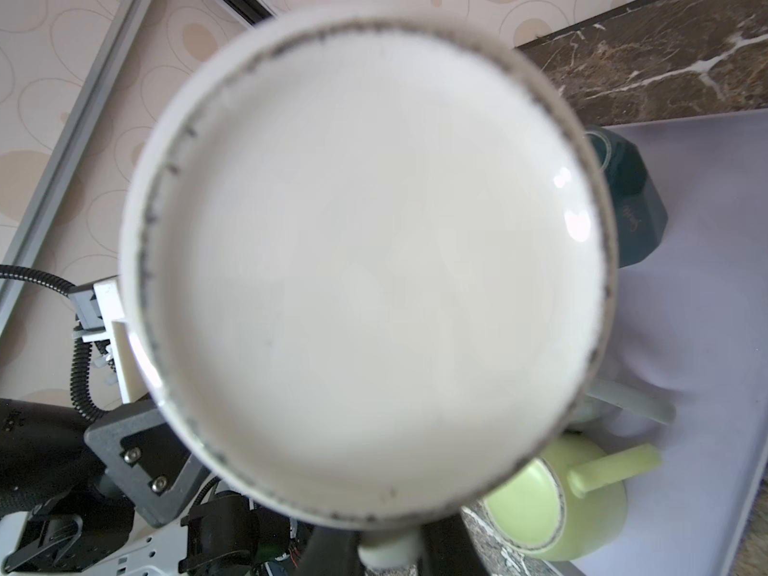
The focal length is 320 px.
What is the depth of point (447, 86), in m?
0.042
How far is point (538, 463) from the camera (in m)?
0.208
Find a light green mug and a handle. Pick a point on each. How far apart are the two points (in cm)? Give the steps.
Light green mug: pixel (557, 510), depth: about 19.4 cm
Handle: pixel (630, 462), depth: about 21.0 cm
Offset in the image plane: about 5.9 cm
Depth offset = 21.0 - 19.4 = 1.6 cm
Straight-line distance = sqrt(offset in the image plane^2 + depth offset^2) = sqrt(5.9^2 + 1.6^2) = 6.1 cm
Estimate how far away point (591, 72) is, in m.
0.381
